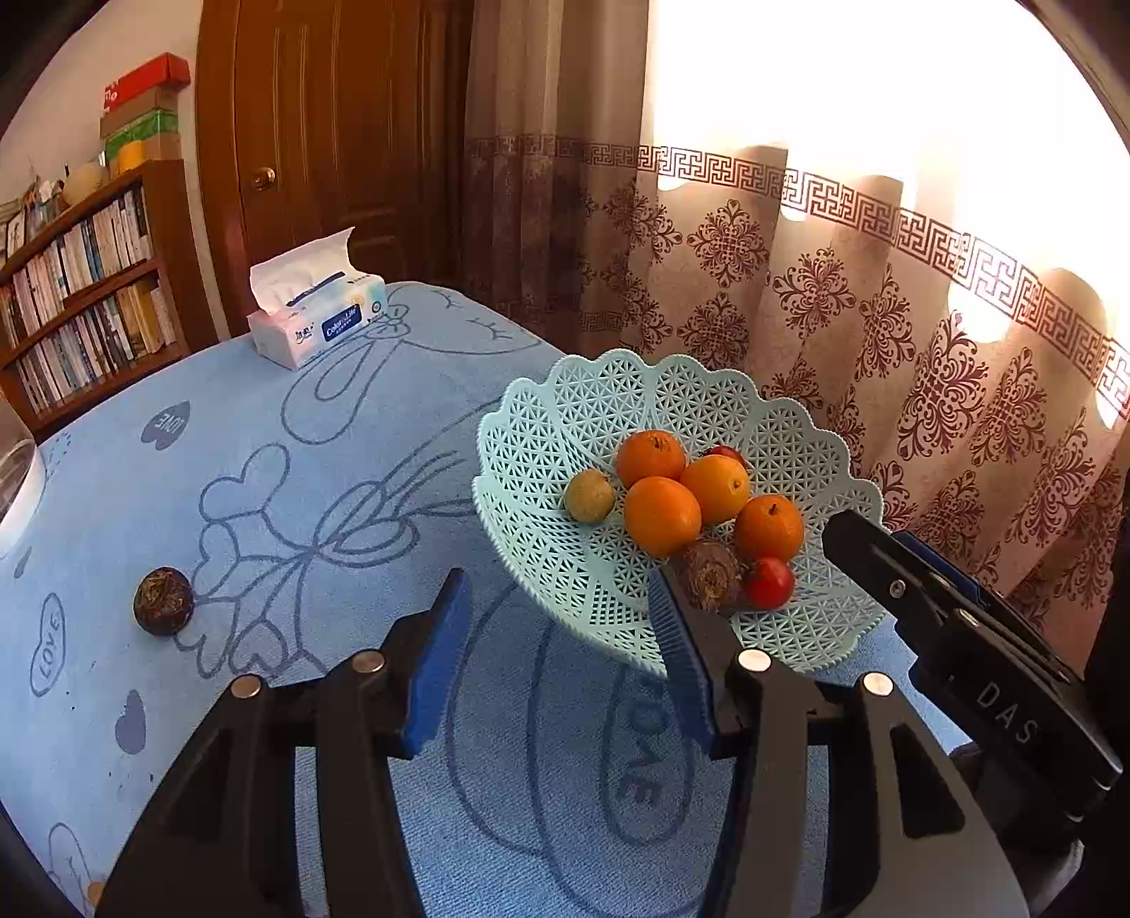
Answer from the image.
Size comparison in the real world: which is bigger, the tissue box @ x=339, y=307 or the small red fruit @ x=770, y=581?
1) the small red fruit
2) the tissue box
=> 2
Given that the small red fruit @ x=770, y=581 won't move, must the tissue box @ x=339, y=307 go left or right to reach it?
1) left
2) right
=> 2
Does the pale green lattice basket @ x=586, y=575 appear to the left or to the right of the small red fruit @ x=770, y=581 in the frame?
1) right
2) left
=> 2
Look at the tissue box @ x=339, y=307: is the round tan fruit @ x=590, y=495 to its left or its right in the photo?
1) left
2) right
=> 2
